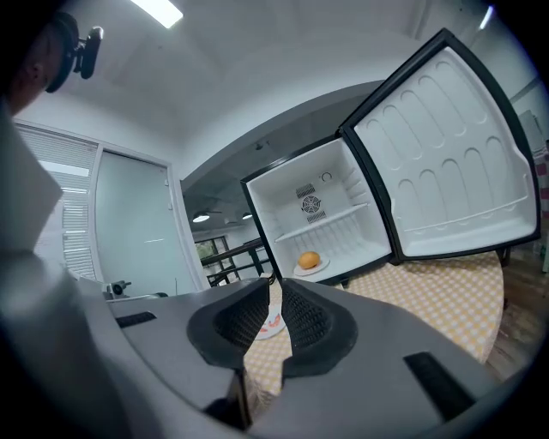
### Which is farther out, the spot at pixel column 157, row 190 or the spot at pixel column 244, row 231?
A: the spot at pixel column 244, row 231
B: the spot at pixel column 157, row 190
A

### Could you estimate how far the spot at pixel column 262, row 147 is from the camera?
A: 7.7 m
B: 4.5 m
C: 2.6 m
C

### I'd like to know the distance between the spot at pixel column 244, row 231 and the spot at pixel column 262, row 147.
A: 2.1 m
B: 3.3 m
A

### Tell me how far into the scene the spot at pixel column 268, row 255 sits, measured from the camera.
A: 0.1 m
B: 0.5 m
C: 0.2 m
B

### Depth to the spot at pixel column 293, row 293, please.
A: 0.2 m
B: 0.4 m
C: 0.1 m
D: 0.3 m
C

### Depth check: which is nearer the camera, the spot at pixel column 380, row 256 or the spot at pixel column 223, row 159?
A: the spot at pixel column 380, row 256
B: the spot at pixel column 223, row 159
A

